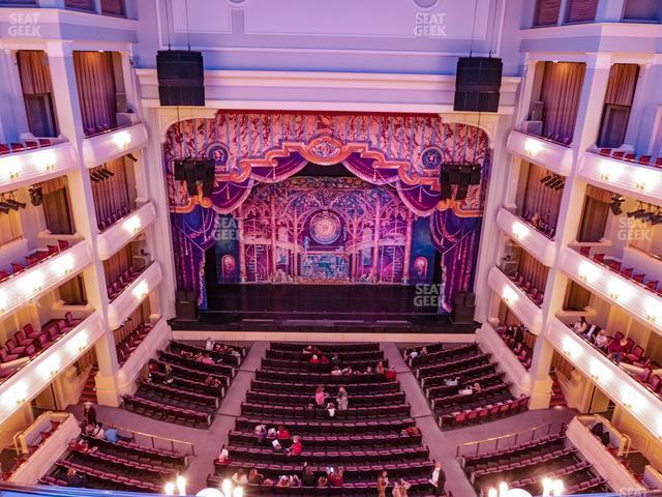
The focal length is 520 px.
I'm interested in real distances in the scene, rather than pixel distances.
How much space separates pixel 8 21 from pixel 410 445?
12394 millimetres

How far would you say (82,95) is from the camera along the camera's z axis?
1258 centimetres

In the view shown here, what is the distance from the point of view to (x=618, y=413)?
12.5 metres

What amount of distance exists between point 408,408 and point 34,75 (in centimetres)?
1168

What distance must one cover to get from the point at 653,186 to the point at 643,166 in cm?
48

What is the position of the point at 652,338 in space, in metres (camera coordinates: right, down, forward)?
(7.35, 2.05, 11.87)

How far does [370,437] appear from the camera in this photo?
1193 cm

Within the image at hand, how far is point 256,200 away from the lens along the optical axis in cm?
1817

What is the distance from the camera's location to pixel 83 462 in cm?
1125

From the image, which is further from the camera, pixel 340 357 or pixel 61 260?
pixel 340 357

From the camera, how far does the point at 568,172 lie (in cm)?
1184

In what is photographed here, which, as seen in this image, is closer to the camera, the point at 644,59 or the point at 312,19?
the point at 644,59

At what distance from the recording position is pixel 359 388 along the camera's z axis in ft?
45.5

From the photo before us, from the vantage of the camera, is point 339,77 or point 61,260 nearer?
point 61,260

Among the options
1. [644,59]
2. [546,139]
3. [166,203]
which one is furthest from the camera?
[166,203]

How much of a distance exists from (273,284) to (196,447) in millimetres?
7929

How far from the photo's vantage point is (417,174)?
51.2 feet

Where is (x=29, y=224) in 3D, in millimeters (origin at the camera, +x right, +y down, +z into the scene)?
(-7146, -576, 12297)

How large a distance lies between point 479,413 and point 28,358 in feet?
34.3

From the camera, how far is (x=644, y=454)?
11.6 meters

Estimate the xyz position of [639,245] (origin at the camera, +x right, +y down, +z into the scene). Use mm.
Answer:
(7248, -61, 12180)

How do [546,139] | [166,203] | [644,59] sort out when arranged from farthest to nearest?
[166,203]
[546,139]
[644,59]

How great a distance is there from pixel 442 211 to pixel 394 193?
2.24 meters
